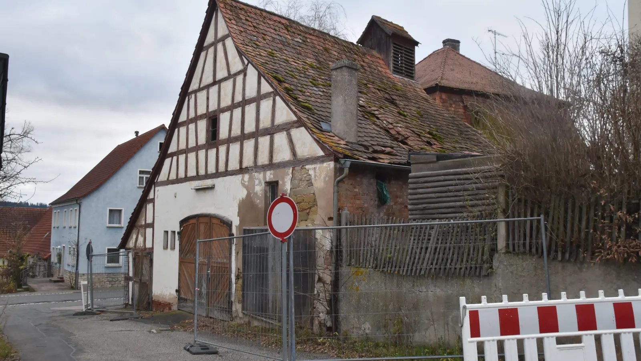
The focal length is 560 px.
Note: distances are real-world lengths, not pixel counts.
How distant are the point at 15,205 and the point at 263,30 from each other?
8.46m

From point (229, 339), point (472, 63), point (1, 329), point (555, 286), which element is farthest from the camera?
point (472, 63)

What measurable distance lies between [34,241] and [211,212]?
112 ft

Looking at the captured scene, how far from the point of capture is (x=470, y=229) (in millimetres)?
7480

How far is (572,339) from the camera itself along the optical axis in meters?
6.38

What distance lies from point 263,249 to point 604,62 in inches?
211

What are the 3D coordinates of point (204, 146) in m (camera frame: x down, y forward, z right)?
(-0.94, 15.27, -3.16)

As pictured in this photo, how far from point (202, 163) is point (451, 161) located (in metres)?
8.18

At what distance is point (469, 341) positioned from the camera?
16.0ft

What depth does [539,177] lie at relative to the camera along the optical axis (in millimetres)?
6973

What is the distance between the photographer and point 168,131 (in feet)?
55.5

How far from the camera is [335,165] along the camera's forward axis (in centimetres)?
1077

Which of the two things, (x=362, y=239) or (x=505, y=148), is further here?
(x=362, y=239)

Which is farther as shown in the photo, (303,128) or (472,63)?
(472,63)

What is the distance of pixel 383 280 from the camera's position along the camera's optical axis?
323 inches

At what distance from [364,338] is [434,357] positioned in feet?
3.13

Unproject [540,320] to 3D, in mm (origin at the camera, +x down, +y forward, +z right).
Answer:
(1252, 4988, 1968)

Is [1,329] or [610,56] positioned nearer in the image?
[610,56]

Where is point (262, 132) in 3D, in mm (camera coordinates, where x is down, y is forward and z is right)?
(-1099, 12914, -1349)

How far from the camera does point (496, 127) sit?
8.38m

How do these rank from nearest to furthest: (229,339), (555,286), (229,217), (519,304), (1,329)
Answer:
1. (519,304)
2. (555,286)
3. (229,339)
4. (1,329)
5. (229,217)

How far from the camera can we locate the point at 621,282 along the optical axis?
634cm

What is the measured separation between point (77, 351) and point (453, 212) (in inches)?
269
